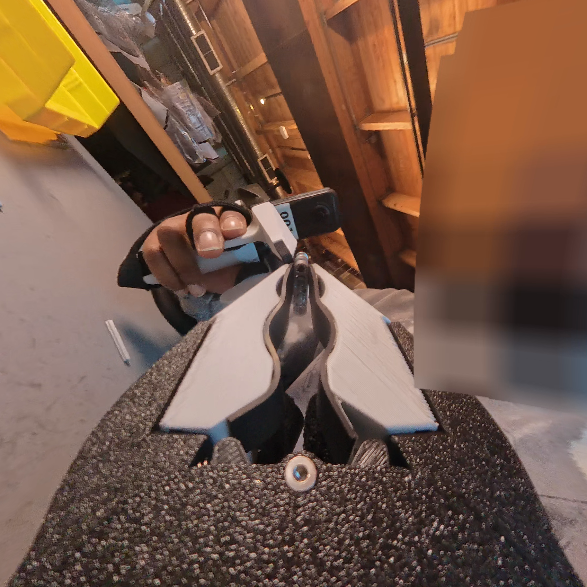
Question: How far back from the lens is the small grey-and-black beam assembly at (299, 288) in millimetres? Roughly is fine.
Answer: 134

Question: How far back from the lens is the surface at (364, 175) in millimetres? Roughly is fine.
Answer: 4429

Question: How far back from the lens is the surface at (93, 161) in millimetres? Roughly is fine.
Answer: 528

